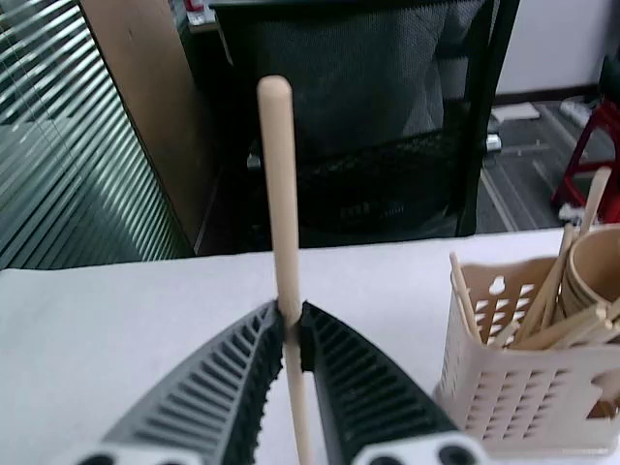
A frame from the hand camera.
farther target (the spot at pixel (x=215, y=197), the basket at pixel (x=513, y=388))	the spot at pixel (x=215, y=197)
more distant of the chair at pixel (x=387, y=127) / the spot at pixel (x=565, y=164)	the spot at pixel (x=565, y=164)
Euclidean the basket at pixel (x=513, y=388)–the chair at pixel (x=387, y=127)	620 mm
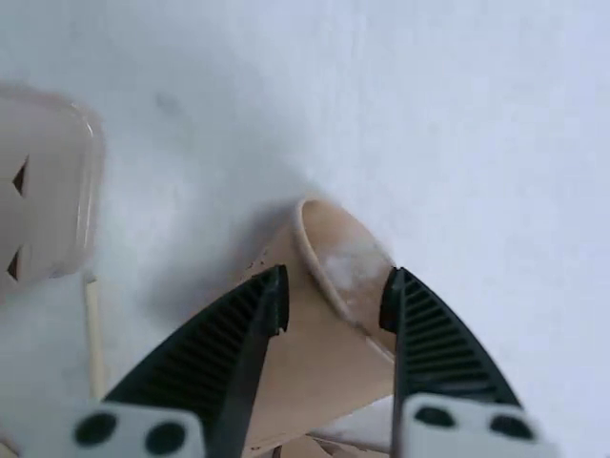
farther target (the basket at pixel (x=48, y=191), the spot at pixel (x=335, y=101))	the spot at pixel (x=335, y=101)
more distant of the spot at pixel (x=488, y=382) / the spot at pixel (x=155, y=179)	the spot at pixel (x=155, y=179)
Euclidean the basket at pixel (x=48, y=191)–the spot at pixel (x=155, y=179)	41 mm
